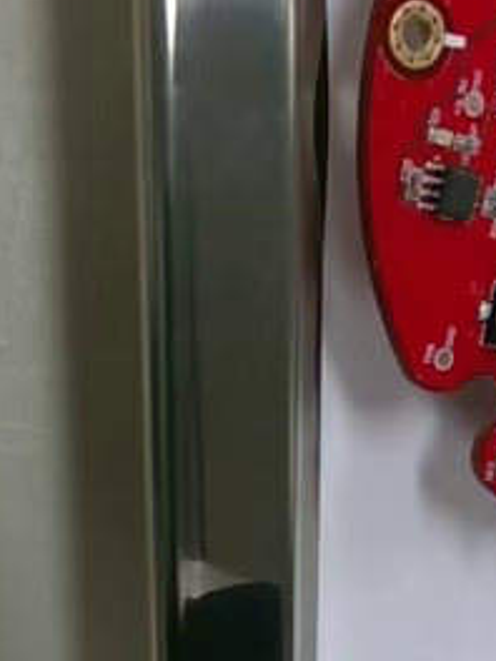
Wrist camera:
As far as I can tell, the metal tray near (236, 204) is 0.107 metres from the camera.
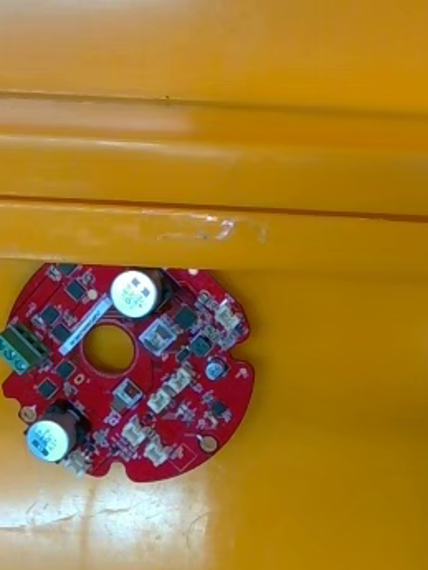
As far as I can tell, the round red circuit board near (128, 372) is 0.231 metres from the camera.
